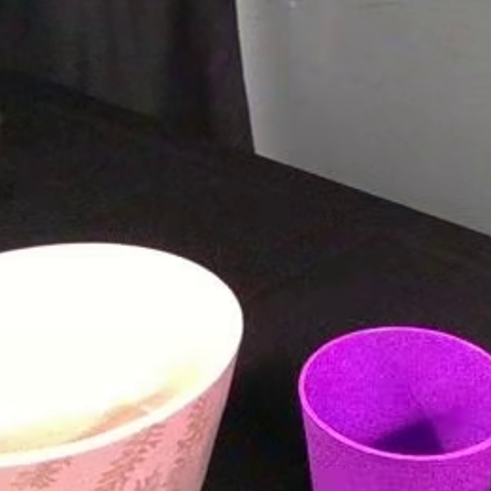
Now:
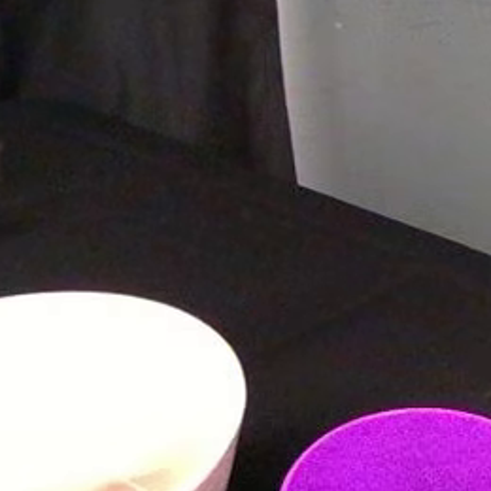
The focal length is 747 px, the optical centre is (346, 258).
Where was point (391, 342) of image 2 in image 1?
[352, 292]
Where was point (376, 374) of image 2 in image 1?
[340, 318]
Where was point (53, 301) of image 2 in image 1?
[70, 251]
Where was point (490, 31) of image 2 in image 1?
[437, 12]
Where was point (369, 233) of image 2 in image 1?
[329, 199]
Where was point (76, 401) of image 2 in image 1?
[90, 336]
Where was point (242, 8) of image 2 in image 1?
out of view
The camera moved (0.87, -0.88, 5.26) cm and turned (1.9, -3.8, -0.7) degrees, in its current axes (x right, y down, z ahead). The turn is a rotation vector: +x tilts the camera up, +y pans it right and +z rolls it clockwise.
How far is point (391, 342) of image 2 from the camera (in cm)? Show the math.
In image 1: (352, 292)
Lens distortion: small
Corrected for the turn = (352, 292) rotated by (-1.9, 3.8, 0.7) degrees = (401, 317)
Disparity in y = 317 - 342 = -25 px
Pixels from centre = 317 - 258 = 59 px
Depth = (focal length * move down - pixels from centre * move ahead) / disparity = (747 * (-0.88) - 59 * 5.26) / (-25) = (-657.36 - 310.34) / (-25) = -967.7 / (-25) = 38.7 cm
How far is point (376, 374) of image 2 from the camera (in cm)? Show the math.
In image 1: (340, 318)
Lens distortion: small
Corrected for the turn = (340, 318) rotated by (-1.9, 3.8, 0.7) degrees = (389, 343)
Disparity in y = 343 - 374 = -31 px
Pixels from centre = 343 - 258 = 85 px
Depth = (focal length * move down - pixels from centre * move ahead) / disparity = (747 * (-0.88) - 85 * 5.26) / (-31) = (-657.36 - 447.1) / (-31) = -1104.46 / (-31) = 35.6 cm
